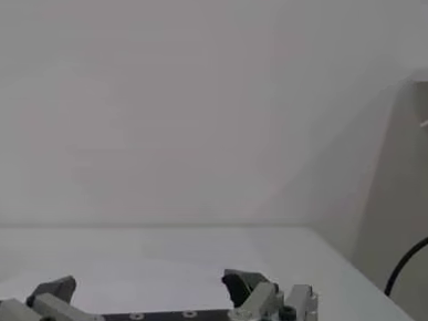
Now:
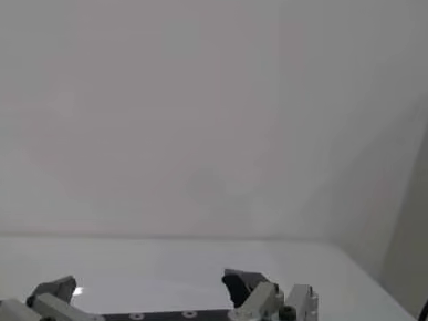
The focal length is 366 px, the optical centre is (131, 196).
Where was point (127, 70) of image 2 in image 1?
[111, 65]
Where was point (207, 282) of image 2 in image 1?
[190, 265]
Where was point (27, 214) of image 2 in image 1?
[15, 207]
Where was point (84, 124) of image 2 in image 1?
[70, 118]
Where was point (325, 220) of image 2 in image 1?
[302, 207]
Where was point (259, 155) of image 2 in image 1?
[237, 145]
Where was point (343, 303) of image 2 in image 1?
[317, 279]
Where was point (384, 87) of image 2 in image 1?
[351, 80]
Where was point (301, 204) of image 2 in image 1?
[278, 191]
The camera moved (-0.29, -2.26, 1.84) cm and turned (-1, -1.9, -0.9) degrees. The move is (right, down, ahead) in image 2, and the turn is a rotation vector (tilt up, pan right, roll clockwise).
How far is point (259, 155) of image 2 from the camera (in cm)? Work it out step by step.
In image 1: (237, 145)
Lens distortion: small
Corrected for the turn = (237, 145) rotated by (1, 1.9, 0.9) degrees = (251, 140)
Shift in y = 140 - 155 = -15 px
Pixels from centre = 140 - 196 = -56 px
Depth = (focal length * move down - pixels from centre * move ahead) / shift = (366 * (-2.26) - (-56) * 1.84) / (-15) = (-827.16 - (-103.04)) / (-15) = -724.12 / (-15) = 48.3 cm
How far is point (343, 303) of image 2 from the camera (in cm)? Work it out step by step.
In image 1: (317, 279)
Lens distortion: small
Corrected for the turn = (317, 279) rotated by (1, 1.9, 0.9) degrees = (330, 277)
Shift in y = 277 - 303 = -26 px
Pixels from centre = 277 - 196 = 81 px
Depth = (focal length * move down - pixels from centre * move ahead) / shift = (366 * (-2.26) - 81 * 1.84) / (-26) = (-827.16 - 149.04) / (-26) = -976.2 / (-26) = 37.5 cm
